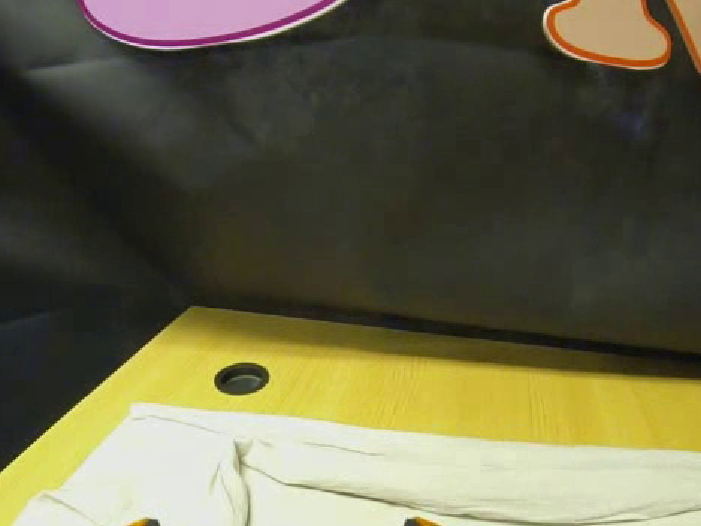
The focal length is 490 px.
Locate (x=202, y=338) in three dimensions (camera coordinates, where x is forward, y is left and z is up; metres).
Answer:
(0.509, 0.165, -0.094)

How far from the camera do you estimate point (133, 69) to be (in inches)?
13.90

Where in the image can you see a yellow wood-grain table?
[647,402]

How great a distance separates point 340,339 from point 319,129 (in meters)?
0.25

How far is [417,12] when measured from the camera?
28.9 cm

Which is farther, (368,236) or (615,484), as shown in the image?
(368,236)

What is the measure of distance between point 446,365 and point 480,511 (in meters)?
0.19

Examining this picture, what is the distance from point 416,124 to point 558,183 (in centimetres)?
11.5

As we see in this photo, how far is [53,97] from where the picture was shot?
0.38 m

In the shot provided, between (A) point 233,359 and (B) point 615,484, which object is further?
(A) point 233,359

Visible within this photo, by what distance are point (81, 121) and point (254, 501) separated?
1.349 ft

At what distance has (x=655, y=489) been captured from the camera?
27.4 centimetres

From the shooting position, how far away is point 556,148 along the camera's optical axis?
0.32m

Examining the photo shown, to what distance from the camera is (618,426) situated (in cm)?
35.4

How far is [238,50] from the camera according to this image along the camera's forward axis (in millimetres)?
330

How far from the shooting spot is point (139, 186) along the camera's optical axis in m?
0.43

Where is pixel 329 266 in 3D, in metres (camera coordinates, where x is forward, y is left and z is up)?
(0.428, 0.019, -0.004)
